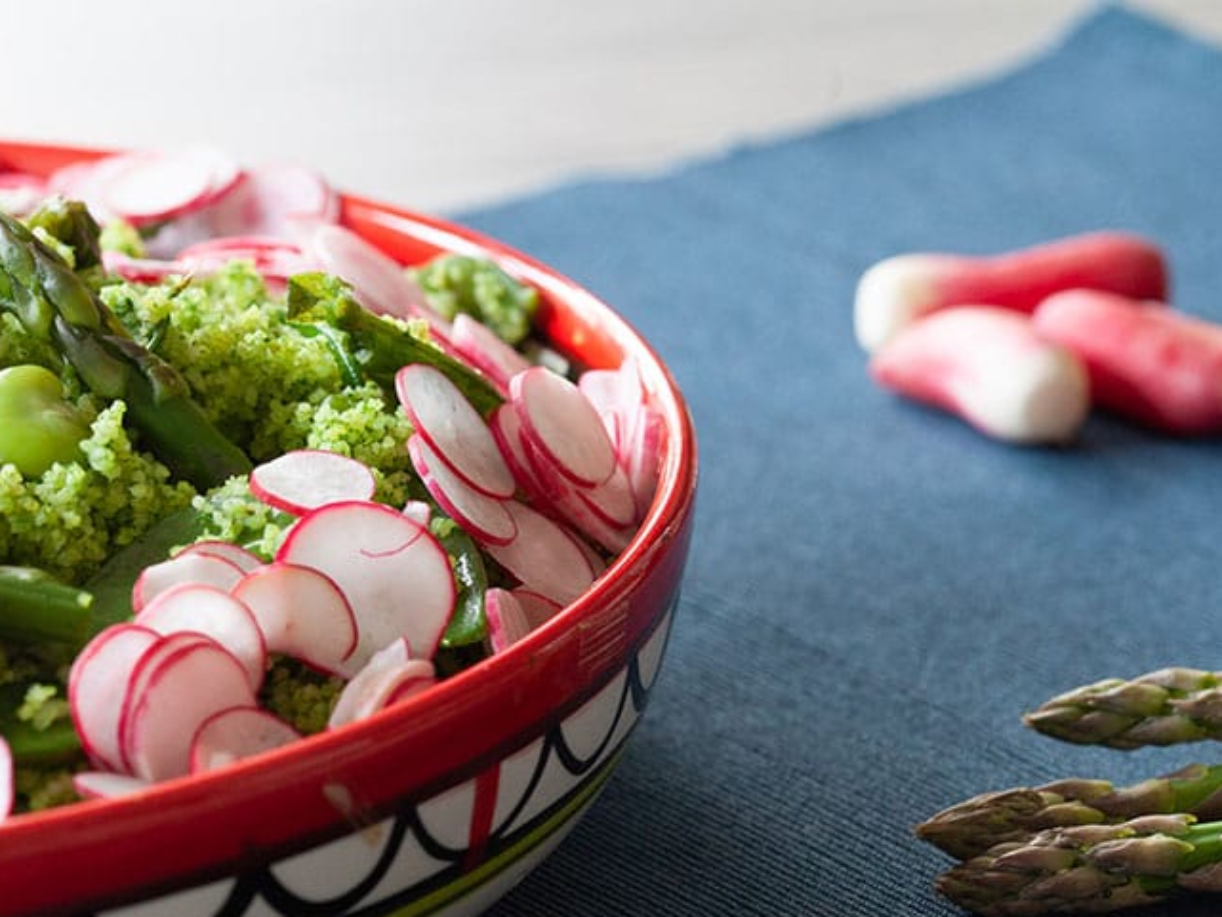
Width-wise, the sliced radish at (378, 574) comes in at 19 millimetres.
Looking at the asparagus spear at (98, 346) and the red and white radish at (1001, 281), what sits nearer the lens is the asparagus spear.
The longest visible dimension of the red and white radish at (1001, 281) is 55 millimetres.
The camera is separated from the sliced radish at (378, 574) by 368 millimetres.
